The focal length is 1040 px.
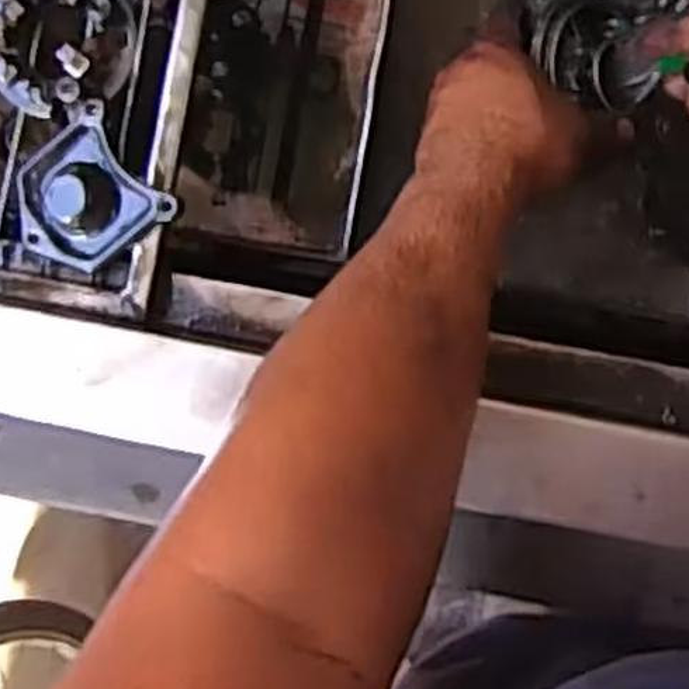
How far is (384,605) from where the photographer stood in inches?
14.09

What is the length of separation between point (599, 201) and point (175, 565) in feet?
1.25

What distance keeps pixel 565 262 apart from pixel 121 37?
0.967 feet

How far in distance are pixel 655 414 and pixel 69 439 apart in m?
0.27

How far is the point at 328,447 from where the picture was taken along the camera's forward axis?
1.169ft

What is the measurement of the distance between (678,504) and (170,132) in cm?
28.2

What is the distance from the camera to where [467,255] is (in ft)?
1.43

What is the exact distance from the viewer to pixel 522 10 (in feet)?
1.93

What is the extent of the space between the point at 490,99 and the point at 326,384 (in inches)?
8.40

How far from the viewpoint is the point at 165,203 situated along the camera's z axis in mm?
477

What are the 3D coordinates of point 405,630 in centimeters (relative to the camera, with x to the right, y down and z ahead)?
(2.1, 9.6, 37.6)

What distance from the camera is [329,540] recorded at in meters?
0.34

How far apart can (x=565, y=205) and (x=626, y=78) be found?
0.273ft

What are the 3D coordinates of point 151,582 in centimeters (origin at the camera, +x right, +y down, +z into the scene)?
(-5.7, 6.9, 32.4)

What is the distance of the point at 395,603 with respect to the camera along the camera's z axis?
0.36m

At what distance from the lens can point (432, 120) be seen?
52.8cm

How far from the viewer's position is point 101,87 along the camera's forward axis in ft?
1.58

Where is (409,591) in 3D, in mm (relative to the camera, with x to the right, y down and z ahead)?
(23, 83, 377)
